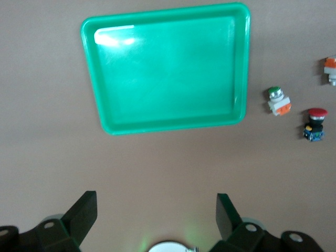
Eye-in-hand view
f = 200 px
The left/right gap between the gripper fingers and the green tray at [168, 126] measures 0.6cm right.
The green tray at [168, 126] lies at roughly 48.7cm from the camera.
